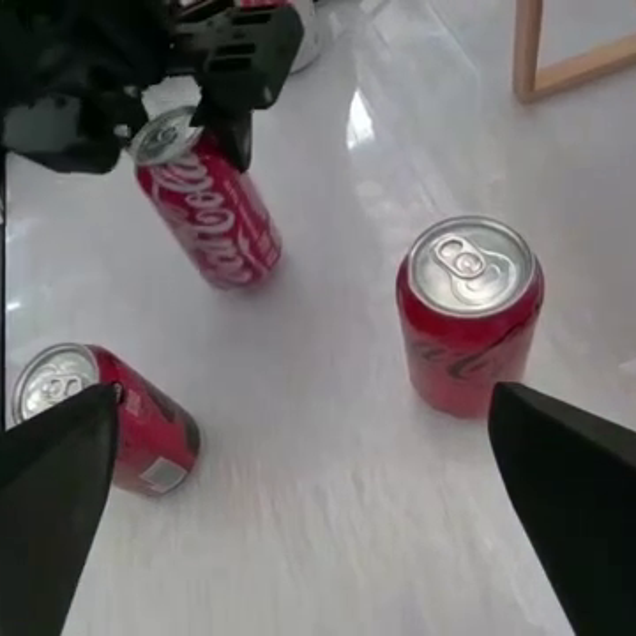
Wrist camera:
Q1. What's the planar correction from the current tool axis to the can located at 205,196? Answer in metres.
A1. Left: 0.038 metres / up: 0.005 metres

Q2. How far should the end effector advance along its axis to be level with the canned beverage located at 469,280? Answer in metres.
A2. ~0.145 metres

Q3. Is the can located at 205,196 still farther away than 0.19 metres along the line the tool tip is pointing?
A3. Yep

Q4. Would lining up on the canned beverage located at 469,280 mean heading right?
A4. Yep

